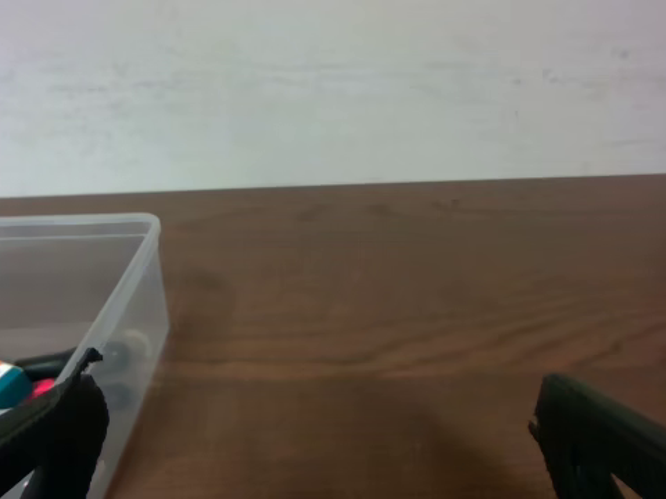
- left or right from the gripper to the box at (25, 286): Left
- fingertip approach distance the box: 239 mm
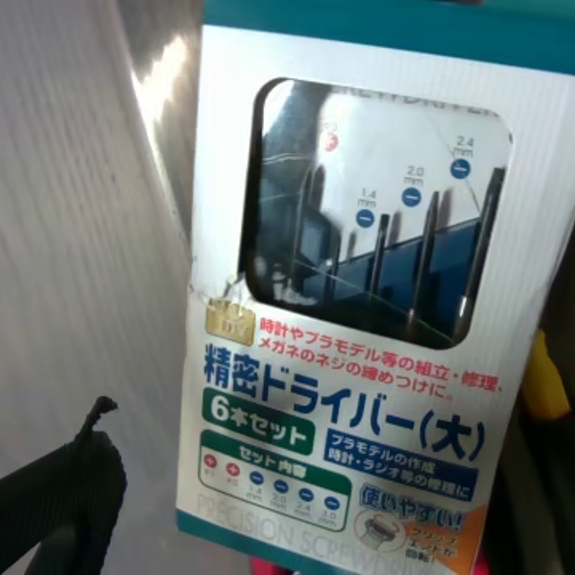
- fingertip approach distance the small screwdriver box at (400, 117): 26 mm
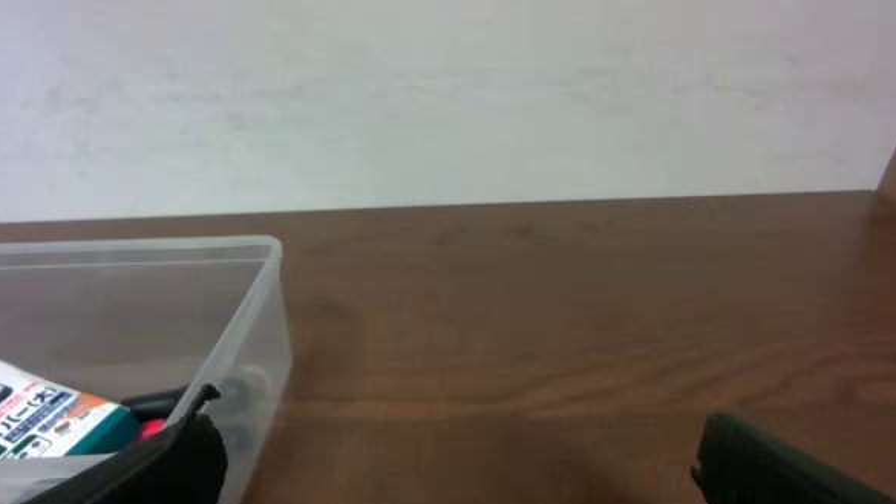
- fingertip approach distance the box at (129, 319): 239 mm
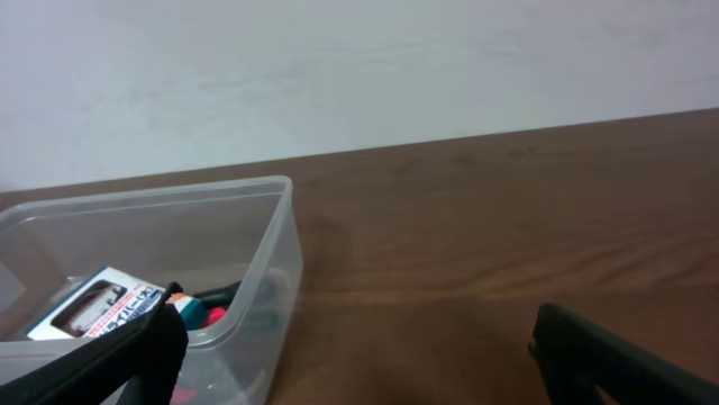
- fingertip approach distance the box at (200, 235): 258 mm
